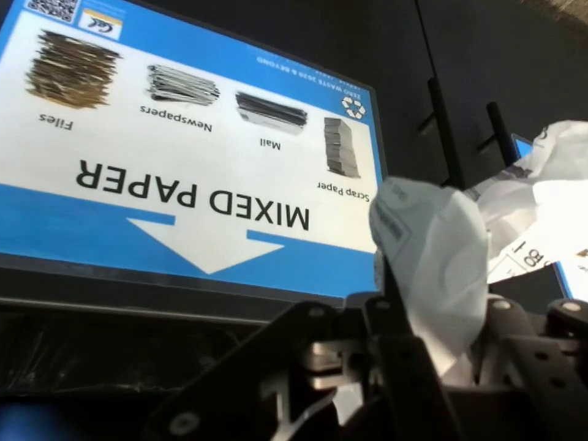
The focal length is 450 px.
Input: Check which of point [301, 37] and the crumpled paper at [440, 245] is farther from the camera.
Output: Point [301, 37]
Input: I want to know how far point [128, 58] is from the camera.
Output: 328 millimetres
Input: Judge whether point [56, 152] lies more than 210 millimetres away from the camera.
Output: Yes
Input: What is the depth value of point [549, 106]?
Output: 587 millimetres
